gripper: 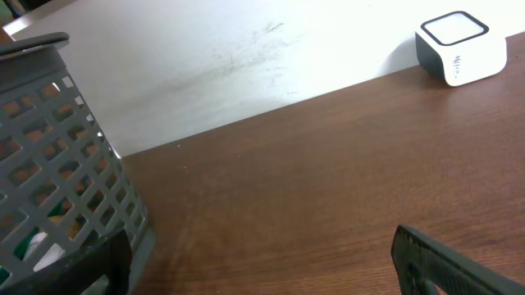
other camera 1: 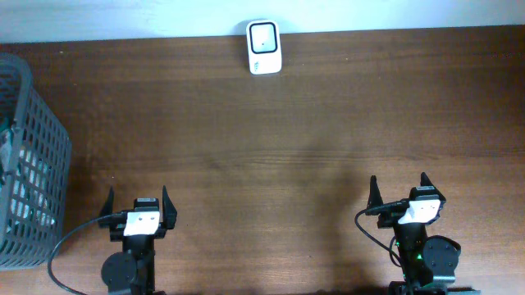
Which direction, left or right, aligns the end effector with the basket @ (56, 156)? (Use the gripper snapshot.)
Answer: left
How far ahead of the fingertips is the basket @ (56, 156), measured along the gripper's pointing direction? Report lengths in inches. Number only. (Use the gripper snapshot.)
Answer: 6.0
